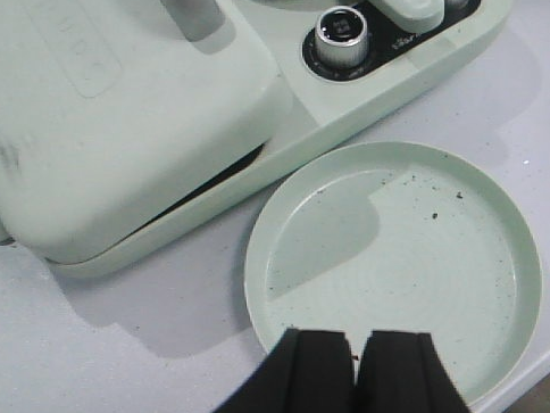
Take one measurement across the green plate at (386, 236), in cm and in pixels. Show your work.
True span: about 18.3 cm
Opposite edges: (256, 224), (540, 298)
Apparent span = sqrt((540 - 256)^2 + (298 - 224)^2) = 293 px
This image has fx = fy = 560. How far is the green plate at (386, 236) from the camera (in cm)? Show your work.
Depth = focal length * true span / apparent span = 560 * 18.3 / 293 = 35.0 cm
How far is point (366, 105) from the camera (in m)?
0.35
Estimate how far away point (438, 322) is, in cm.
34.8
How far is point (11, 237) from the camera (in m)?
0.28
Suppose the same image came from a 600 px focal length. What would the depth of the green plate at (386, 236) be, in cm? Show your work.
Depth = focal length * true span / apparent span = 600 * 18.3 / 293 = 37.5 cm
